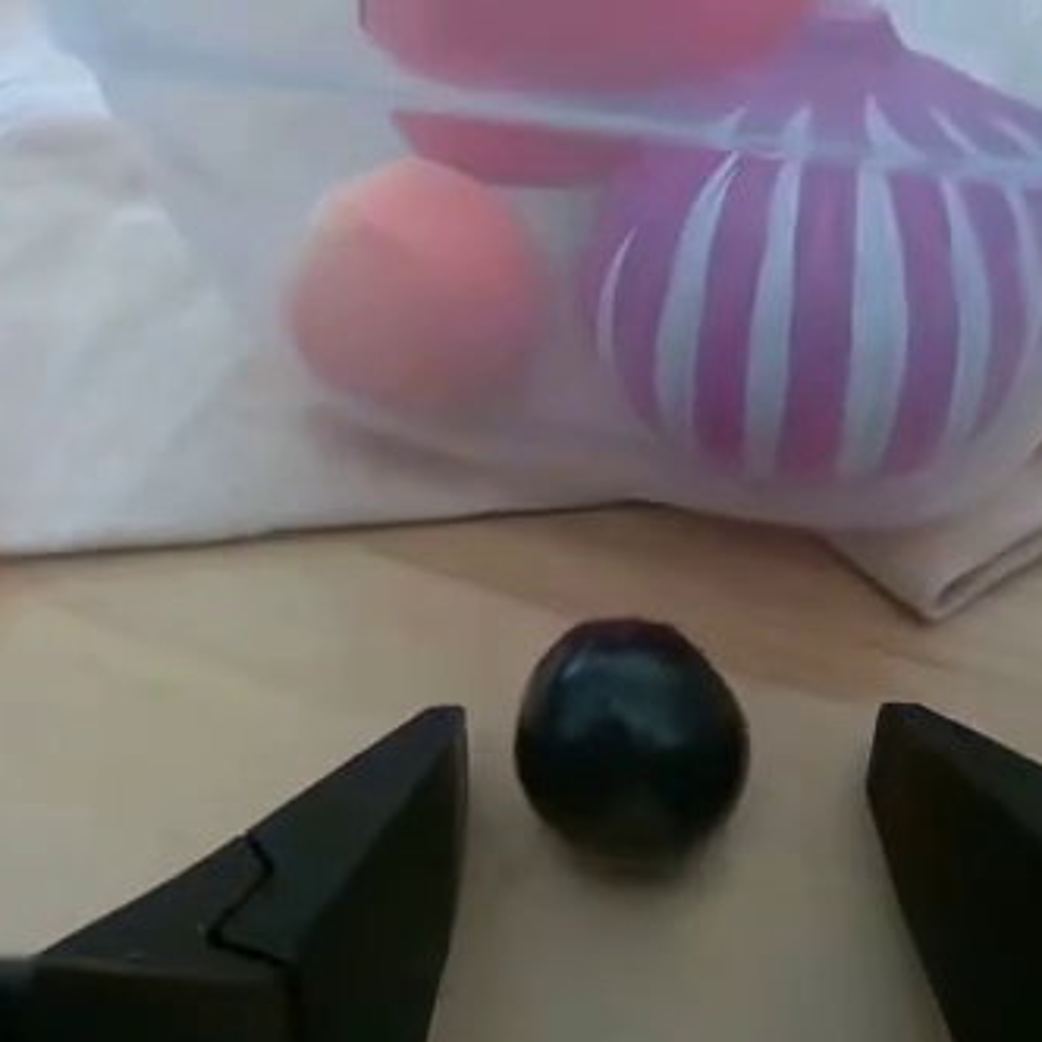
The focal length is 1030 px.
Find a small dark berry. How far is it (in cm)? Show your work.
Pixel: (632, 739)
Edge pixels: (542, 655), (713, 826)
Span in the image = √((713 - 542)² + (826 - 655)²) = 242 px
True span ≈ 2.2 cm
Depth = focal length · true span / span in the image = 1030 · 2.2 / 242 = 9.4 cm
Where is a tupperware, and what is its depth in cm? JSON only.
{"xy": [695, 284], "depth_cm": 9.9}
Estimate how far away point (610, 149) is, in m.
0.104
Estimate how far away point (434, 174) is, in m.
0.116
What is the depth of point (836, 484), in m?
0.109
